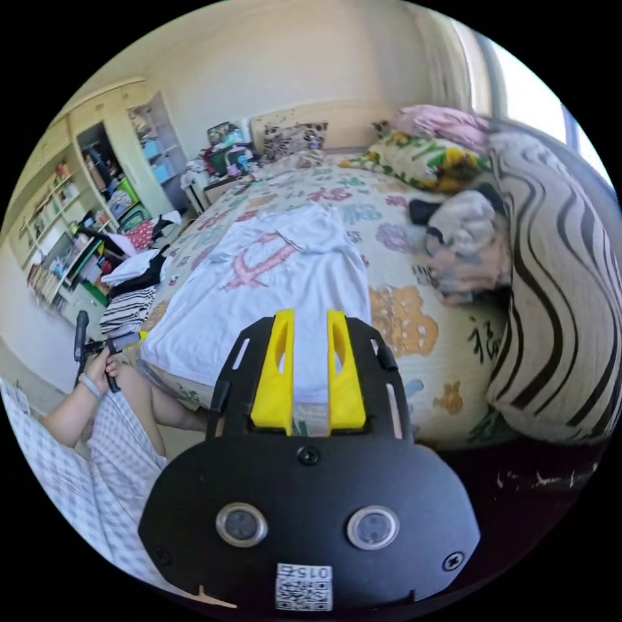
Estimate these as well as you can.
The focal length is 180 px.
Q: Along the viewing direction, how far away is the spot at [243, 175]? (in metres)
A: 1.323 metres.
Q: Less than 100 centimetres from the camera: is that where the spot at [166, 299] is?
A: Yep.
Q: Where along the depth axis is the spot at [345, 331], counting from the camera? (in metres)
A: 0.099 metres.
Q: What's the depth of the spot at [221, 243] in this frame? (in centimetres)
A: 58.5 centimetres.
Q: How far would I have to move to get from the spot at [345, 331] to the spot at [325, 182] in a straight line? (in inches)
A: 38.2 inches.
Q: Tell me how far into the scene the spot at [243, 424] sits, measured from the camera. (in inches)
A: 2.2 inches.
